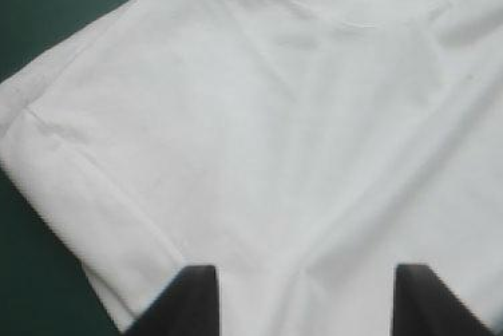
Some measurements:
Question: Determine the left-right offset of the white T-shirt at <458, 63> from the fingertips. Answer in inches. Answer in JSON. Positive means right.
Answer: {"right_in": 4.0}

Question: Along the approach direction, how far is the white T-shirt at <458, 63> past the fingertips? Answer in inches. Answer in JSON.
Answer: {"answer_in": 12.4}

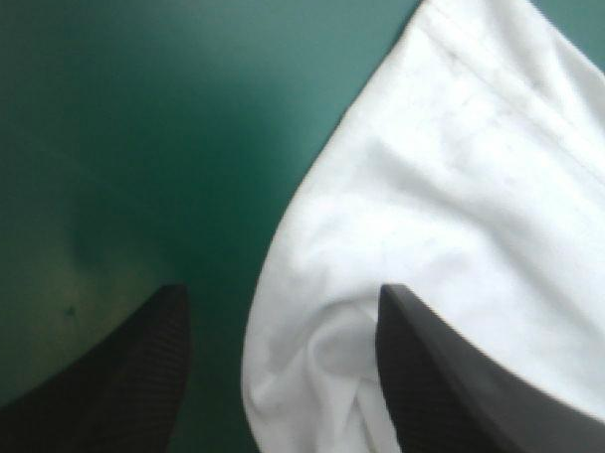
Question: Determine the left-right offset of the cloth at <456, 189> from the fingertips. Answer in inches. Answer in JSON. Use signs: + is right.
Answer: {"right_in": 1.9}

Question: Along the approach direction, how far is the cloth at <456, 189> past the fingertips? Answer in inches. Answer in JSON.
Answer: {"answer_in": 1.2}

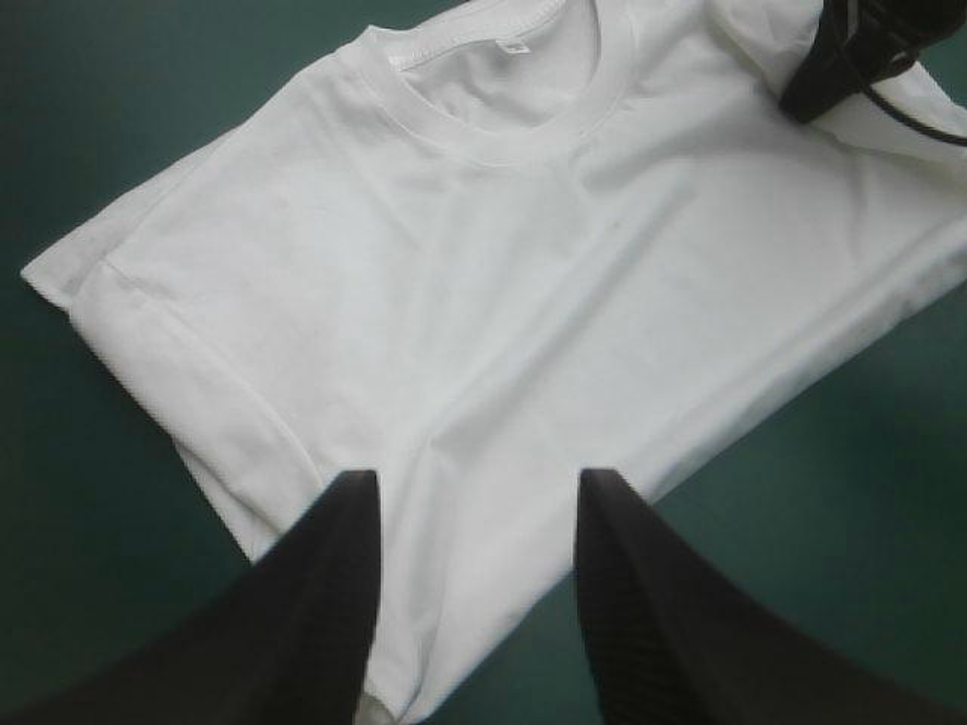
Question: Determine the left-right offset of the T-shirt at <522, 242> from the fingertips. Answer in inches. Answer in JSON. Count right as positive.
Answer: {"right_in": 1.0}

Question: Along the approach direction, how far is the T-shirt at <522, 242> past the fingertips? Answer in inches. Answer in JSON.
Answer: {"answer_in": 11.9}

